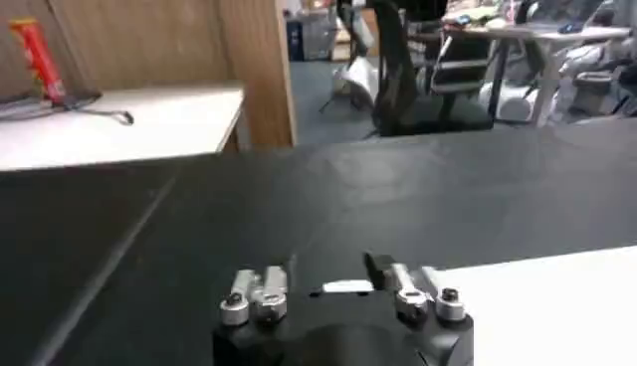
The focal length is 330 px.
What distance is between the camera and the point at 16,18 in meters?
1.03

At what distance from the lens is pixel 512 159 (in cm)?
42.7

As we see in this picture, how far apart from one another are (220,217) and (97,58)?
1.11m

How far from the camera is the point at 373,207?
0.36m

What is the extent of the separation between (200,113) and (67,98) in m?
0.52

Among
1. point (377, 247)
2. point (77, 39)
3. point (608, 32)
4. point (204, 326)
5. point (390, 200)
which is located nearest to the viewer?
point (204, 326)

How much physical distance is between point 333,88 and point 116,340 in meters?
4.00

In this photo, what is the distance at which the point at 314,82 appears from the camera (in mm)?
4627

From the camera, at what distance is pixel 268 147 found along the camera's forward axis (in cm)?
110.9

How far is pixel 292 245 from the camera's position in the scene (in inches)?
12.37

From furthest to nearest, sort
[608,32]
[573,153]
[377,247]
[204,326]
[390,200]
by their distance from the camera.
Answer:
[608,32], [573,153], [390,200], [377,247], [204,326]

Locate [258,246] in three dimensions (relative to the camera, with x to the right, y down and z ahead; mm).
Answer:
(-56, 60, 316)

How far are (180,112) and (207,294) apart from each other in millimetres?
619

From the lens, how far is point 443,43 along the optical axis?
80.09 inches

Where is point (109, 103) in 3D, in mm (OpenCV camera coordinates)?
(-579, -223, 917)

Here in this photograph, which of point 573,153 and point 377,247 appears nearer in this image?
point 377,247

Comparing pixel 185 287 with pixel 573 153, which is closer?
pixel 185 287

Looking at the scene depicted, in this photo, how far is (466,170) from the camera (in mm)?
413

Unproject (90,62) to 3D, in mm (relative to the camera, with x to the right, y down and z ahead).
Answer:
(-781, -419, 1126)

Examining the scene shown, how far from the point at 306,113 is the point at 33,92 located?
2.54 m

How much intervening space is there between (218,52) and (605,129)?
1130 mm

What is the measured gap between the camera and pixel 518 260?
275 mm

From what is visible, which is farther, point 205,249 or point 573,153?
point 573,153
